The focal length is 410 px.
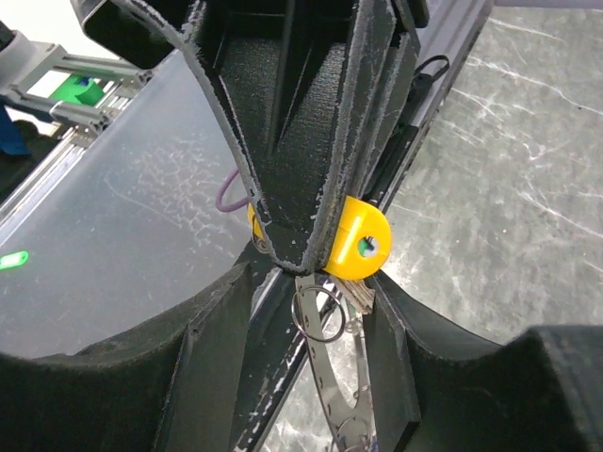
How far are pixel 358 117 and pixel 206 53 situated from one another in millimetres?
58

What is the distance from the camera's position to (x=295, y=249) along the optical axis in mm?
115

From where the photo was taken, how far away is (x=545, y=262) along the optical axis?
0.353 m

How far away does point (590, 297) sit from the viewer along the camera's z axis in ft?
1.070

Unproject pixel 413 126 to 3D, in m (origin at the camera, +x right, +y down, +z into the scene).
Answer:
(0.134, -0.119, 0.483)

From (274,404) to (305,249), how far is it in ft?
0.971

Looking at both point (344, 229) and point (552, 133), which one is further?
point (552, 133)

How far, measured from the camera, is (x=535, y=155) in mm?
412

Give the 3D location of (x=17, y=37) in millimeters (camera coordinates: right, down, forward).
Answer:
(-551, -367, 813)

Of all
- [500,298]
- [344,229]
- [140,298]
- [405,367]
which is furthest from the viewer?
[140,298]

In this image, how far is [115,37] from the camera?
0.191 metres

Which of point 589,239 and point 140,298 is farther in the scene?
point 140,298

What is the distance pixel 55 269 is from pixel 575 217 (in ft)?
2.004

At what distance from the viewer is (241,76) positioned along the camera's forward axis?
0.431 feet

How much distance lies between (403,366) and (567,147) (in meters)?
0.432

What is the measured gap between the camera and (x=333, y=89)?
0.117 metres

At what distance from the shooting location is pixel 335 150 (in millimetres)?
109
